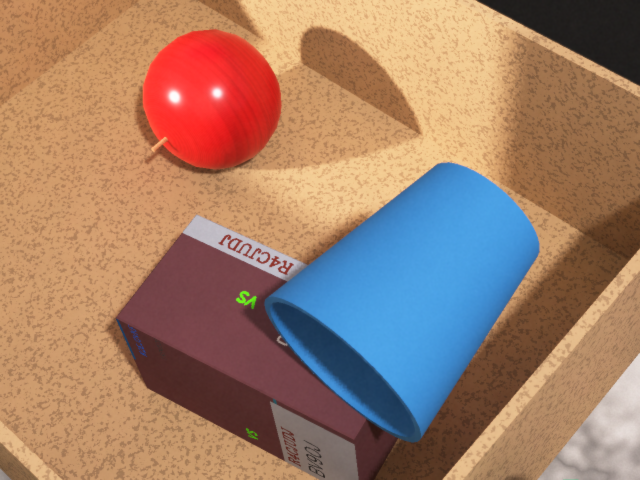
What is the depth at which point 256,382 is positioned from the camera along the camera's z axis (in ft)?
1.526

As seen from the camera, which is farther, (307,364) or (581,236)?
(581,236)

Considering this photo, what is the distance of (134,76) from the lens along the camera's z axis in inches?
26.58

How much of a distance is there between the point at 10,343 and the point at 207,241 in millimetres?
137

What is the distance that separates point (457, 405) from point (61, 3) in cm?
34.8

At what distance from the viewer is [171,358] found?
49.2 centimetres

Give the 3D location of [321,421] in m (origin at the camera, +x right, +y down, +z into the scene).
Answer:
(0.001, 0.076, 0.453)

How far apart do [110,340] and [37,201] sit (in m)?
0.109

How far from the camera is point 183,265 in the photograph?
50.3cm

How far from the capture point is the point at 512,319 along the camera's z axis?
1.822 feet

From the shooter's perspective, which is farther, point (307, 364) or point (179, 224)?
point (179, 224)

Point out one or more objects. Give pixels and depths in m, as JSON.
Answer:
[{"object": "box", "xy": [240, 356], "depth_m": 0.473}]

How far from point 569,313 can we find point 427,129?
0.139 m

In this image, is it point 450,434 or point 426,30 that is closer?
point 450,434

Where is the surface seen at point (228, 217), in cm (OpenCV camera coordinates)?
(-5.2, -1.3, 60.6)

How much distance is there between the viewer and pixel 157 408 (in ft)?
1.776

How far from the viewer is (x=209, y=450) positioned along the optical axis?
1.726ft

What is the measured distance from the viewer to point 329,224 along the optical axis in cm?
59.8
